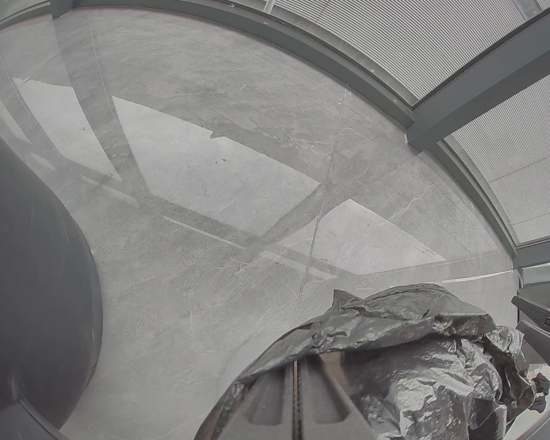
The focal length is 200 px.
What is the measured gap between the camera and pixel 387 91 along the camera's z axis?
559mm

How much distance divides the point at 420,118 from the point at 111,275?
0.879 meters

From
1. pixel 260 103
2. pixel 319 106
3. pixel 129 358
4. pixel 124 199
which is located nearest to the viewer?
pixel 129 358

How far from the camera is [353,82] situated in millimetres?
542

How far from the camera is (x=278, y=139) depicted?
37.6 centimetres

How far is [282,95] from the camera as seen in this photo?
0.426 meters

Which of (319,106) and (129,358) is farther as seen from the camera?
(319,106)

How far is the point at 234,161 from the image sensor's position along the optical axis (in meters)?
0.328

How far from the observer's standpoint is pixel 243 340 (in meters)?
0.243

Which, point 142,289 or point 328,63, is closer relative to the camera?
point 142,289

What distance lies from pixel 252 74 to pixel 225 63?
0.229 ft

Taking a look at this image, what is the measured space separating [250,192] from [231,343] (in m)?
0.224

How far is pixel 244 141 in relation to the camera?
1.141 feet

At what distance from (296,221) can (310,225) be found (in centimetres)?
2.7

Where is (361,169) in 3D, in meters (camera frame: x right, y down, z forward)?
(0.196, -0.119, 0.431)

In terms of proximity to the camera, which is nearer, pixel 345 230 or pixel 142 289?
pixel 142 289

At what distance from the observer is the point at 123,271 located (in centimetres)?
22.3

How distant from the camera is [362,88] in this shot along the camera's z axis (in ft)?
1.796

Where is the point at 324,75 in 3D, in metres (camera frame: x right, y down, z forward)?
(0.139, -0.444, 0.529)

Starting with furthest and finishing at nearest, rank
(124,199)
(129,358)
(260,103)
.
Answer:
(260,103), (124,199), (129,358)

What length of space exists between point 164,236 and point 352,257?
0.310m

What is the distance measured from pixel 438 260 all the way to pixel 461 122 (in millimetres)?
429

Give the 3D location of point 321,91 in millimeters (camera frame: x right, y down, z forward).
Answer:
(119, -352, 488)
